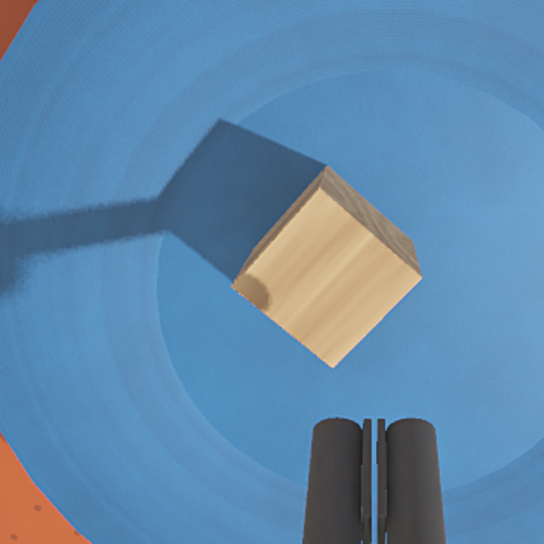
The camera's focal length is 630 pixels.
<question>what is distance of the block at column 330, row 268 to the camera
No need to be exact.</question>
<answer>6 inches</answer>
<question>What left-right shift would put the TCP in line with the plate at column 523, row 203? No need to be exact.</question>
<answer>2 inches to the right</answer>
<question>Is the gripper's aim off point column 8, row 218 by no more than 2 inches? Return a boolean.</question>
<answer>false</answer>
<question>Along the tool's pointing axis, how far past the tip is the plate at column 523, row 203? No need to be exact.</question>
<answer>3 inches</answer>
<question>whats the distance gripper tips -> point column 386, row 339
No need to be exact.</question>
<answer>3 inches</answer>
